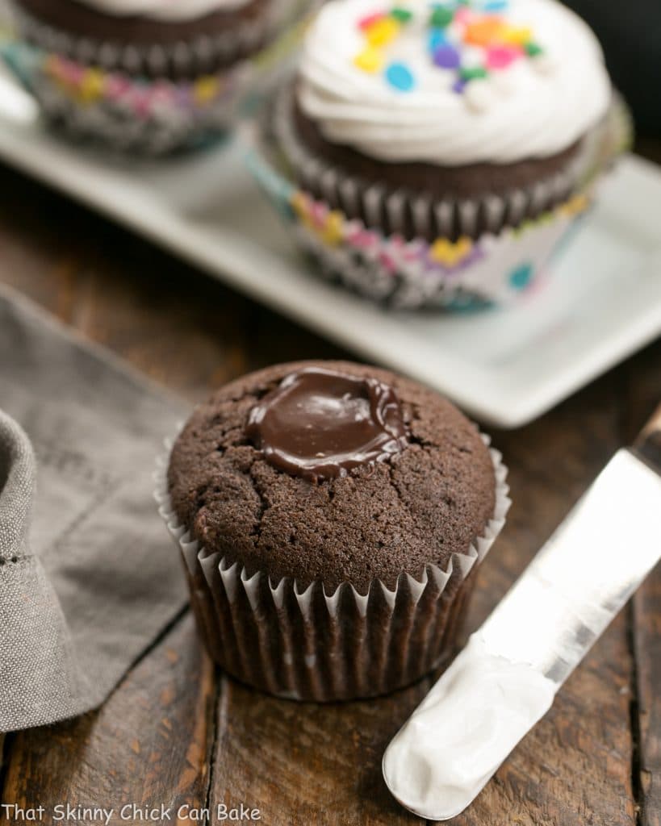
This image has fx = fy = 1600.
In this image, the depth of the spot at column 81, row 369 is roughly 0.388 metres.
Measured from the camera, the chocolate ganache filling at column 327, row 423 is 0.317 metres away.
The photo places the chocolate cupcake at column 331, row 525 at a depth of 0.307 metres.
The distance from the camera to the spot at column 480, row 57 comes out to 0.401 metres.
